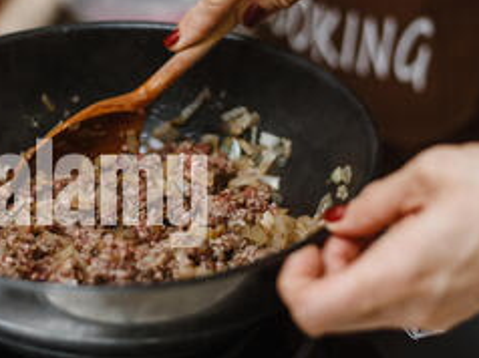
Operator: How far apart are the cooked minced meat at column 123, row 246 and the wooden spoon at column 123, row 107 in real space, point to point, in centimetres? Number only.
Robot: 9.7
